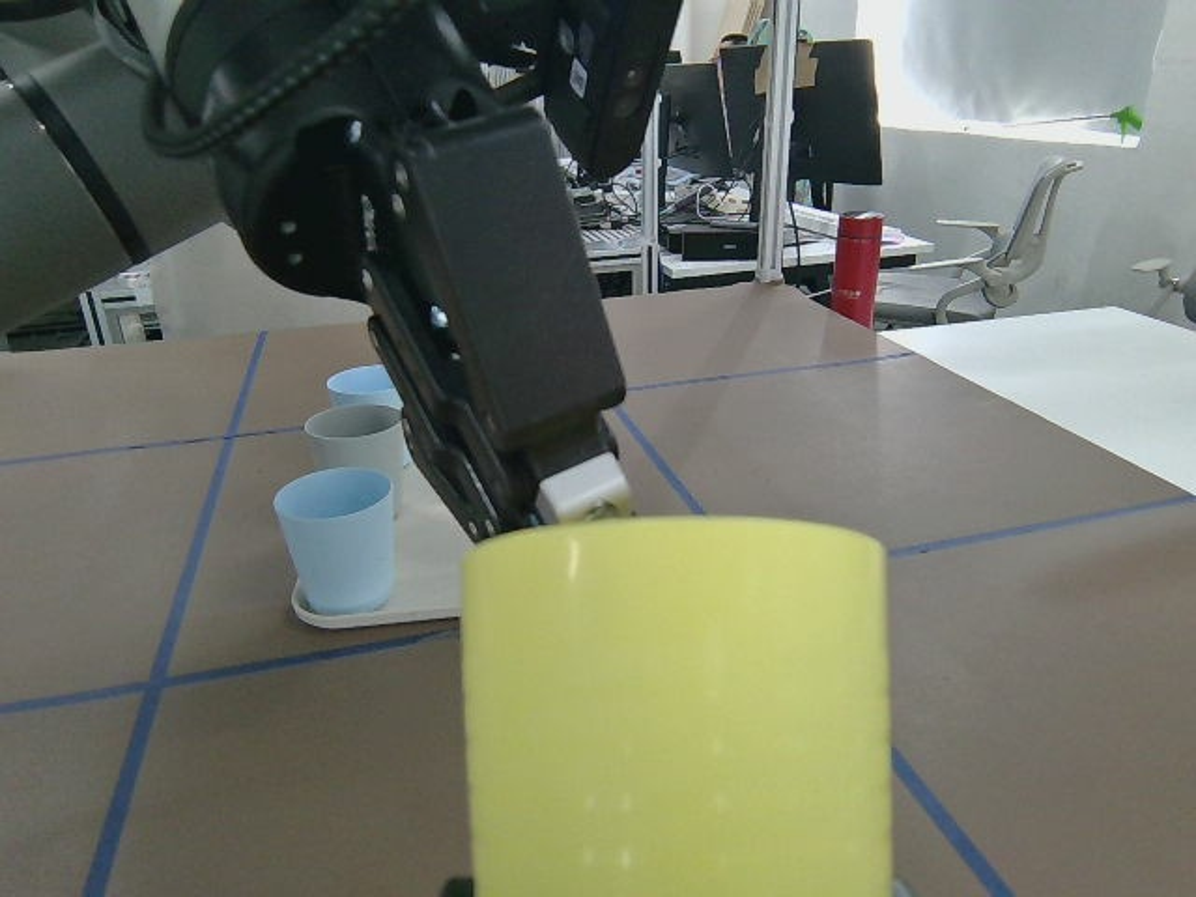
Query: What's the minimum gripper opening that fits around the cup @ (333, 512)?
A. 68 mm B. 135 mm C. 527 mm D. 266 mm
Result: A.
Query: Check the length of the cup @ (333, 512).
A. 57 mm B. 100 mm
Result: B.
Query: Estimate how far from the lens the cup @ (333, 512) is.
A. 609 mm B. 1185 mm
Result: A.
